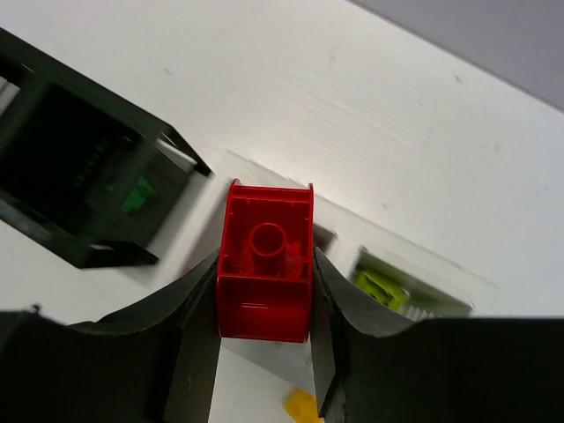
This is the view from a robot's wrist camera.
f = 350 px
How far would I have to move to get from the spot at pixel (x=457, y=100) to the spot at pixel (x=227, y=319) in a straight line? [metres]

0.347 metres.

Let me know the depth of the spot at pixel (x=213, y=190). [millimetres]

215 millimetres.

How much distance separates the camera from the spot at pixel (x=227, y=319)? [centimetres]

12.1 centimetres.

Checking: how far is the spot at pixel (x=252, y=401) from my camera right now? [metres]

0.322 metres.

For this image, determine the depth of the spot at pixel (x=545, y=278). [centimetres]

33.1 centimetres.

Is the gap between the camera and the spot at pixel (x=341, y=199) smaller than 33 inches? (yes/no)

Yes.

